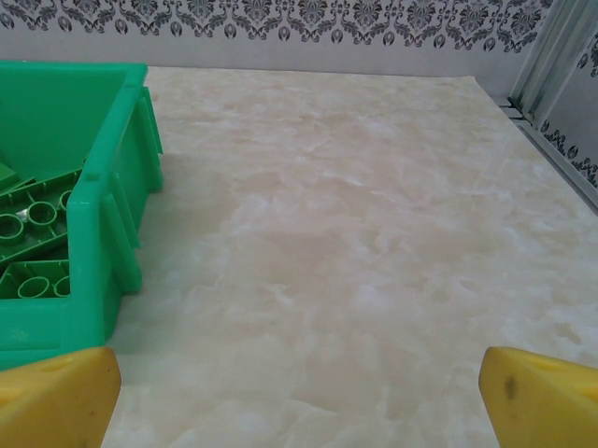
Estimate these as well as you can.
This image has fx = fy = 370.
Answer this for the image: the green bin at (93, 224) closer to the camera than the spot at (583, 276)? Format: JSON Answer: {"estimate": true}
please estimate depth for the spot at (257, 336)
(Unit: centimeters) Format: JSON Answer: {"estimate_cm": 19.0}
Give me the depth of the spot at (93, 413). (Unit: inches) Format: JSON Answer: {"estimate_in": 3.3}
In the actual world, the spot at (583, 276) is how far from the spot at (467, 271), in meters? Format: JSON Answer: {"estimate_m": 0.075}
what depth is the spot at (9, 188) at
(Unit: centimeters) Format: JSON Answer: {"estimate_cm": 22.0}
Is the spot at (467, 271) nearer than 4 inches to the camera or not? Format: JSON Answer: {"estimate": false}
